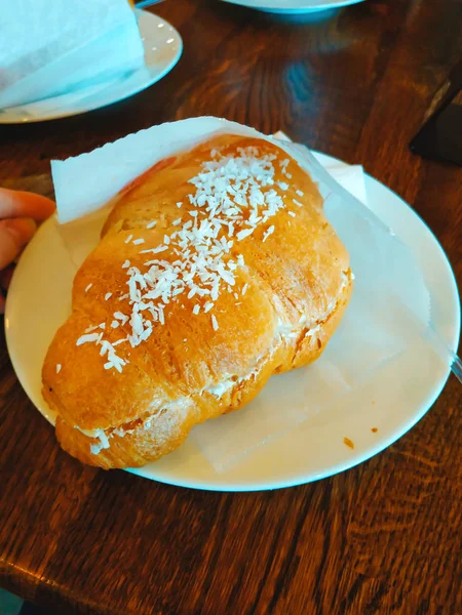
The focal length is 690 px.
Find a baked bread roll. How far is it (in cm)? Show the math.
Pixel: (193, 300)
Opposite edges: (70, 451), (301, 168)
Apparent size = sqrt((301 - 70)**2 + (451 - 168)**2) = 365 px
Physical size ~ 15.5 cm
Distance = focal length * physical size / apparent size = 690 * 15.5 / 365 = 29.3 cm
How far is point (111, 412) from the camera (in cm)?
27.0
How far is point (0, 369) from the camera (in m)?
0.328
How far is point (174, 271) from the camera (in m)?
0.289
